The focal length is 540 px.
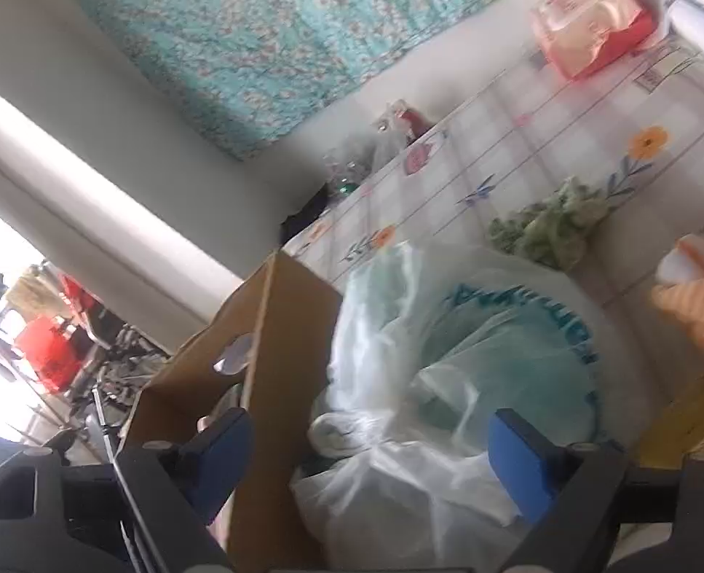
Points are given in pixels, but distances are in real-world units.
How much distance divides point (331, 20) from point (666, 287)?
1.869 metres

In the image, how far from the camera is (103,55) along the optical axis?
76.46 inches

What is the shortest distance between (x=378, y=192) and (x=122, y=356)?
1691mm

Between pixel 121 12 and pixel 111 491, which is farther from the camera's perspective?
pixel 121 12

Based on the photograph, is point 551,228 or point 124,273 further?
point 124,273

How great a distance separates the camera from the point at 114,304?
1811 mm

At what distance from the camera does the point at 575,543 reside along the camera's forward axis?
61 mm

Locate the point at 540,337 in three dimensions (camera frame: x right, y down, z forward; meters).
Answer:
(0.096, 0.026, 0.266)

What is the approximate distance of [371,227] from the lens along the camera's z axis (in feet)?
2.306

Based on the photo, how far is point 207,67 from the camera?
193.0cm

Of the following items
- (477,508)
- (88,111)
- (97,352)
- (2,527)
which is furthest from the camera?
(97,352)

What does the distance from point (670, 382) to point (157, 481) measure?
269 mm

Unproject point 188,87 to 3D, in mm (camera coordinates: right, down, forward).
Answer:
(-651, -785, 2002)

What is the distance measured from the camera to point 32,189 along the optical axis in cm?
169.9

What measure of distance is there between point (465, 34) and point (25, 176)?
1664mm

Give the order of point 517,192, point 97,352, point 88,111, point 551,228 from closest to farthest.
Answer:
point 551,228, point 517,192, point 88,111, point 97,352

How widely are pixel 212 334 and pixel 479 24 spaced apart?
1.669m

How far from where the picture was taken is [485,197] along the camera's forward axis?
1.711ft

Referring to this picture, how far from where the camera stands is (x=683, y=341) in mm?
262

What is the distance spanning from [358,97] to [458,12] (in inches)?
19.96

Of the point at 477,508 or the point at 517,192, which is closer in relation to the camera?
the point at 477,508

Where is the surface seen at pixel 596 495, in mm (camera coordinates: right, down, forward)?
(36, 31, 72)

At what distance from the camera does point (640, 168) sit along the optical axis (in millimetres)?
367
